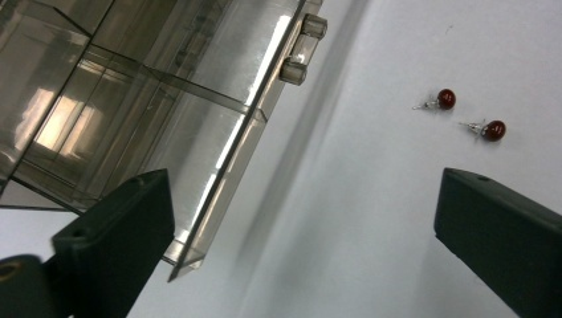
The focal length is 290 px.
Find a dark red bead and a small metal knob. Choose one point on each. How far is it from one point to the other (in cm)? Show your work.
Dark red bead: at (495, 129), depth ≈ 14.7 cm
Small metal knob: at (293, 69), depth ≈ 13.2 cm
Gap in the image plane ≈ 10.7 cm
Depth gap = 14.7 - 13.2 = 1.5 cm
Total distance = √(gap in the image plane² + depth gap²) = √(10.7² + 1.5²) = 10.8 cm
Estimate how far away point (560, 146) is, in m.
0.146
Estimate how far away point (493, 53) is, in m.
0.163
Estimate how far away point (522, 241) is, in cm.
6.3
